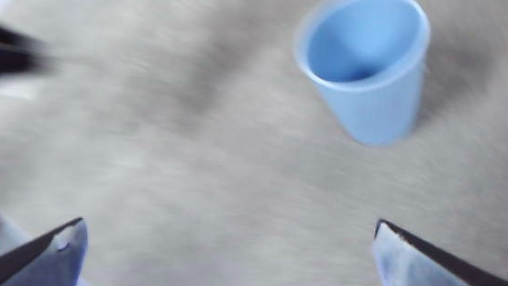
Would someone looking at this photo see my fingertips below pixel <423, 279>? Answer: no
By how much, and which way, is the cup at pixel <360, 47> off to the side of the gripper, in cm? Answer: 10.2 centimetres to the right
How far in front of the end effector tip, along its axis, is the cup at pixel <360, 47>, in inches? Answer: 8.7 inches
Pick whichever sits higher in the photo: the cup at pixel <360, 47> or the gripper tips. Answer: the cup at pixel <360, 47>
